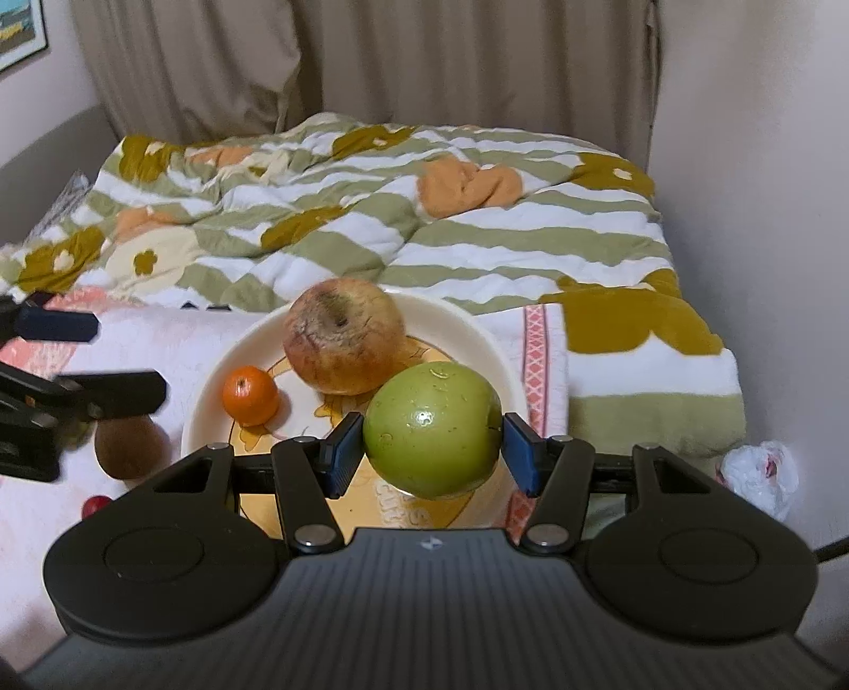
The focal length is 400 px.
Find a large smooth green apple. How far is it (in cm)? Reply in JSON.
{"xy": [431, 430], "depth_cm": 11.6}
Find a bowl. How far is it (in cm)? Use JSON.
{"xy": [443, 331], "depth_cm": 26.0}
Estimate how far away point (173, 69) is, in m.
0.989
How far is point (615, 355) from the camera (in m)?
0.373
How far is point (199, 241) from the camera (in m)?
0.720
